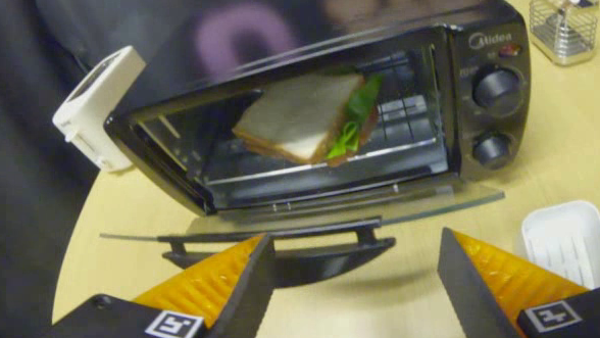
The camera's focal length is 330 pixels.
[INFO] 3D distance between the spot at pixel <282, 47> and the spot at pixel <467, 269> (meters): 0.185
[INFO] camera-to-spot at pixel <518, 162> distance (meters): 0.298
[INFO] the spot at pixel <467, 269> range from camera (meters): 0.107
